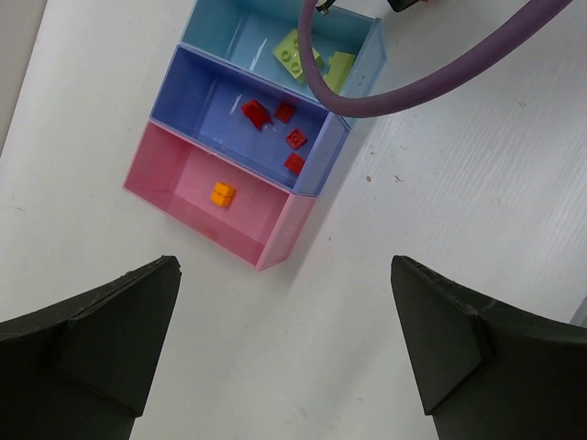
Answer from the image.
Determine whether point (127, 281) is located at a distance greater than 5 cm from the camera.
Yes.
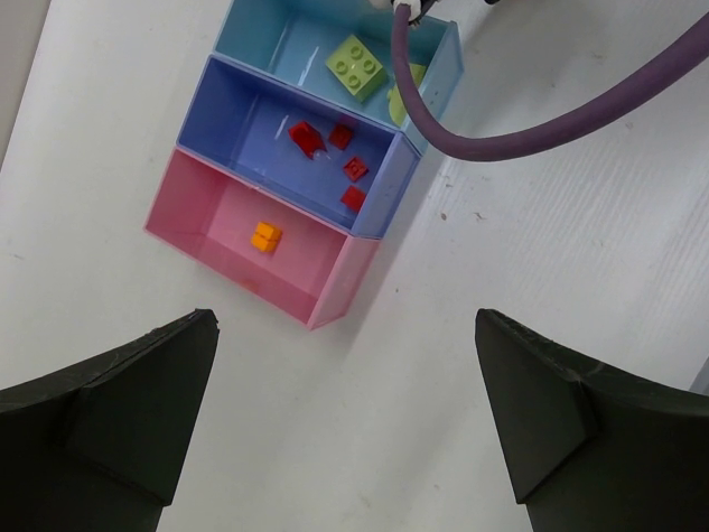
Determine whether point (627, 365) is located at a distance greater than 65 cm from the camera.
No.
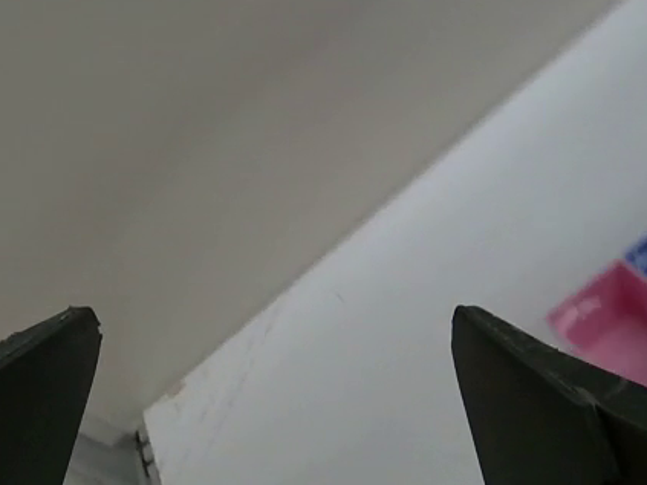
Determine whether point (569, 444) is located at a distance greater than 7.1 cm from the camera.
Yes.
